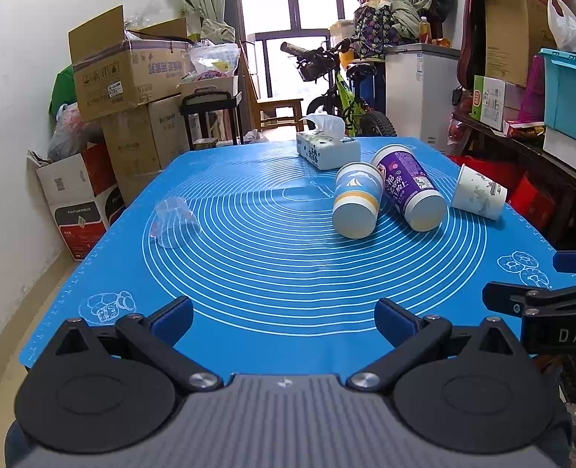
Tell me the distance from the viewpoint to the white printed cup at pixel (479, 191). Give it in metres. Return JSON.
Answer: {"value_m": 0.308}
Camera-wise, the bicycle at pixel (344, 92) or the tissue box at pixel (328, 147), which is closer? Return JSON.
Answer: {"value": "tissue box"}
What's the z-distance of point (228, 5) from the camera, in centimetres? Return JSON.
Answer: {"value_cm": 166.7}
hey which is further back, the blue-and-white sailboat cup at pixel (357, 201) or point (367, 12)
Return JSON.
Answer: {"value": "point (367, 12)"}
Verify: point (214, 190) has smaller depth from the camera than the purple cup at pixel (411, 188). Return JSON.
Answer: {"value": false}
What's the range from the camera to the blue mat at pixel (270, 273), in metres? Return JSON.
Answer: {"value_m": 0.280}
